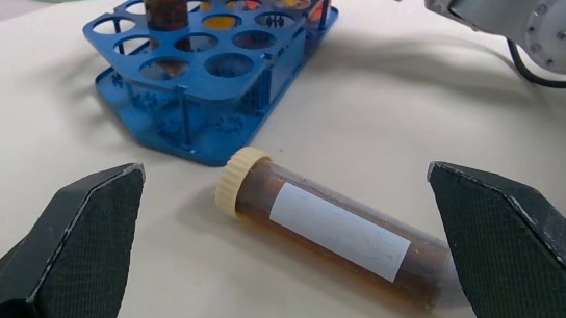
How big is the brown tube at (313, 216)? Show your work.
Actual size: about 10.4 cm
Edges: (225, 172), (448, 283)
Size in pixels = sqrt((448 - 225)^2 + (283 - 172)^2) = 249 px
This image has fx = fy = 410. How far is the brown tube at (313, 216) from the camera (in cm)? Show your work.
Distance from the camera = focal length * actual size / size in pixels = 410 * 10.4 / 249 = 17.1 cm
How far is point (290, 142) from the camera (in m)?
0.24
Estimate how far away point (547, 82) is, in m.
0.28
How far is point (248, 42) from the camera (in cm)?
26.6
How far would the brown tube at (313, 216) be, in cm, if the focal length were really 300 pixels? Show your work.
Distance from the camera = focal length * actual size / size in pixels = 300 * 10.4 / 249 = 12.5 cm
